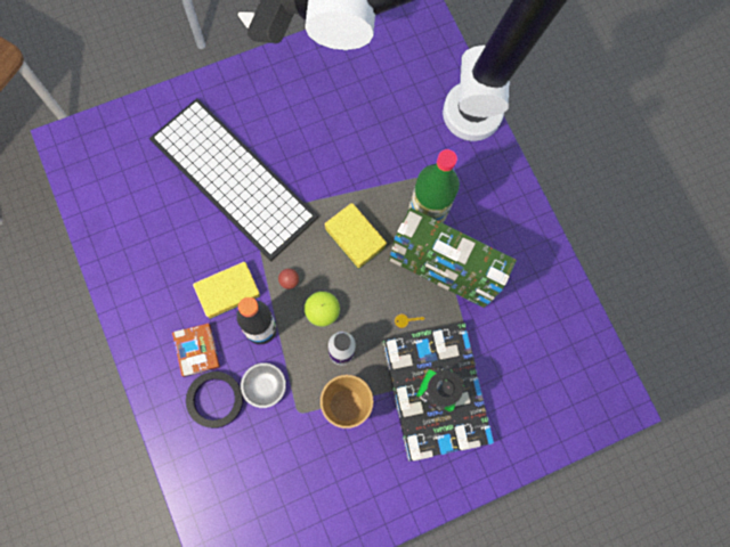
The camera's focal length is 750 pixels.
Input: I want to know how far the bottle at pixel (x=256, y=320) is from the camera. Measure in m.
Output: 1.3m
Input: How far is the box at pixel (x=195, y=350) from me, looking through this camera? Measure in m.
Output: 1.4m
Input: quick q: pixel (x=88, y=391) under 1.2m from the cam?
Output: no
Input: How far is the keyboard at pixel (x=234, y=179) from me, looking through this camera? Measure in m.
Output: 1.5m
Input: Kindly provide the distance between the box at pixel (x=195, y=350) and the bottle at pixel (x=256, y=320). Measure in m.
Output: 0.2m
